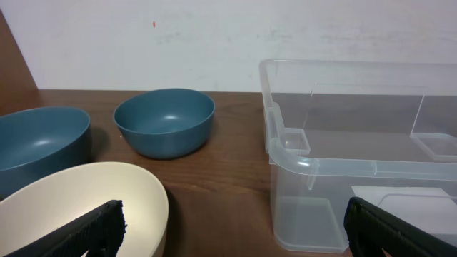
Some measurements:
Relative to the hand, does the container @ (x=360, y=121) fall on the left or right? right
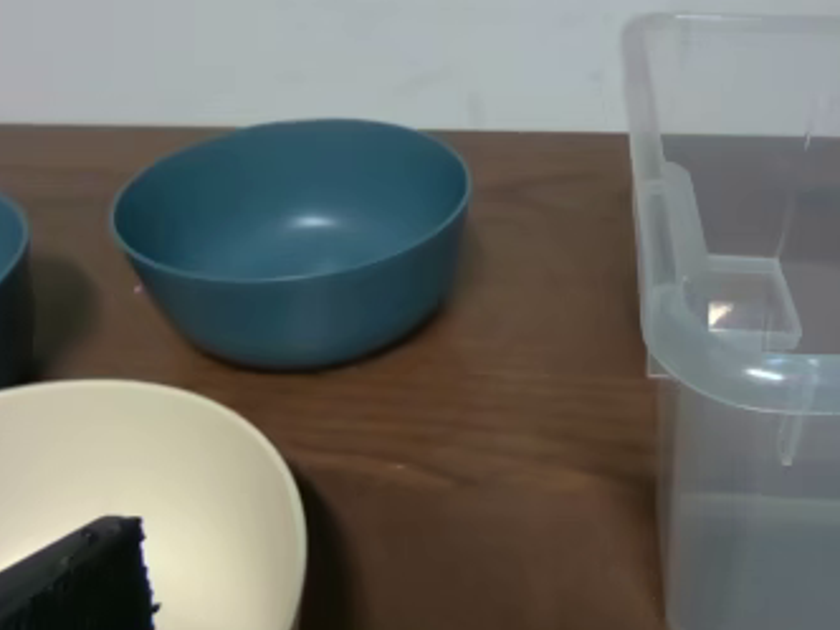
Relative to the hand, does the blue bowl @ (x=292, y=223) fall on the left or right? left
